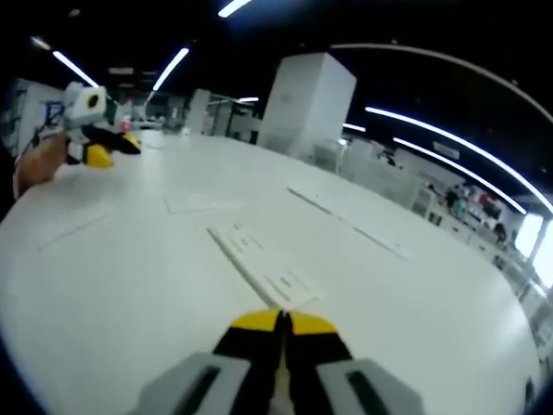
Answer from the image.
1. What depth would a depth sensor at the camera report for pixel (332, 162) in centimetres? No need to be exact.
around 249cm
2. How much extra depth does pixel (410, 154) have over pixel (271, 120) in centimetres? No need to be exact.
around 190cm
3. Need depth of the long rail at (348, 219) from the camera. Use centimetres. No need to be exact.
around 35cm
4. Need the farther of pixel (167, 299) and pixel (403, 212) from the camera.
pixel (403, 212)
